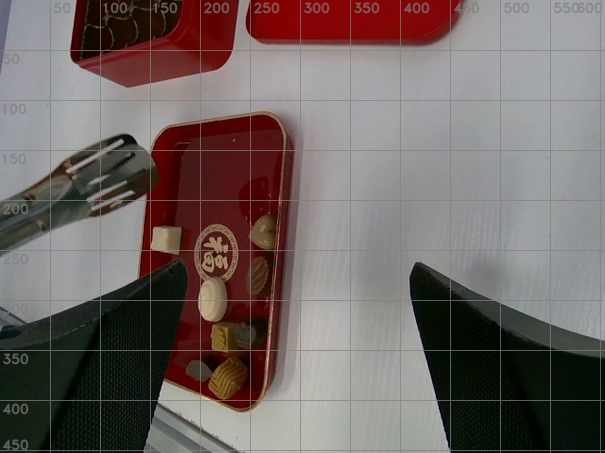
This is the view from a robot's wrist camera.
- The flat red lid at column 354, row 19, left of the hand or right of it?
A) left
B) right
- B)
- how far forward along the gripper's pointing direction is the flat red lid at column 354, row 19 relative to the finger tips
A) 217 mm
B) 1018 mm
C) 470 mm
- A)
